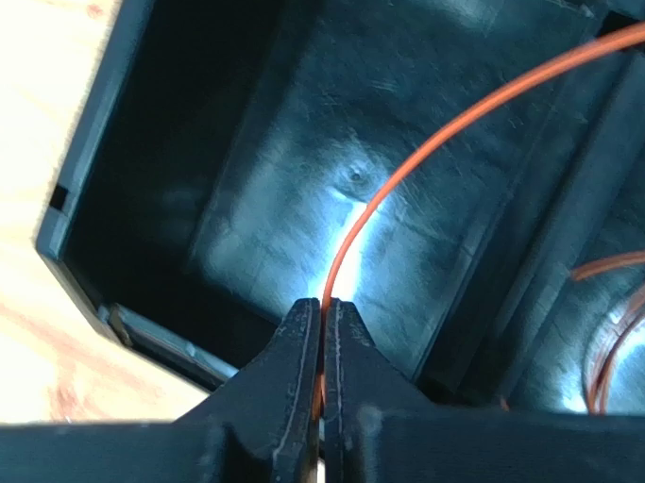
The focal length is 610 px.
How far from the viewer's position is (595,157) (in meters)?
0.128

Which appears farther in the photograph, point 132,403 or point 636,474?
point 132,403

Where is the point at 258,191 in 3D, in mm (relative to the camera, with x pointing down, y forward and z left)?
(-19, 234, 25)

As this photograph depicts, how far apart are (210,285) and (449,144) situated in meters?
0.107

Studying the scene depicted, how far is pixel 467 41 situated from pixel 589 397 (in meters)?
0.128

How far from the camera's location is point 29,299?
0.271 m

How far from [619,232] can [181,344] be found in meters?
0.148

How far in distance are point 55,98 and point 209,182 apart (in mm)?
85

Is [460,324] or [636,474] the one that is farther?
[460,324]

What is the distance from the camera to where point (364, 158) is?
22.1cm

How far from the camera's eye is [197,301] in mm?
235

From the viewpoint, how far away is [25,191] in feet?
0.877

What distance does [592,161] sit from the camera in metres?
0.128

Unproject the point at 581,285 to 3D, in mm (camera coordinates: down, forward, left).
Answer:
(15, 203, -86)

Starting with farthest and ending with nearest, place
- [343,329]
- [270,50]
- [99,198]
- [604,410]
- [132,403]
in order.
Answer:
1. [132,403]
2. [270,50]
3. [604,410]
4. [99,198]
5. [343,329]

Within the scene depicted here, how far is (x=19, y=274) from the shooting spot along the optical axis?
27.2 cm

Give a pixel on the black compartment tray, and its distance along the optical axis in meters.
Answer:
(97, 211), 0.178 meters

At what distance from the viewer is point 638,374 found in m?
0.200
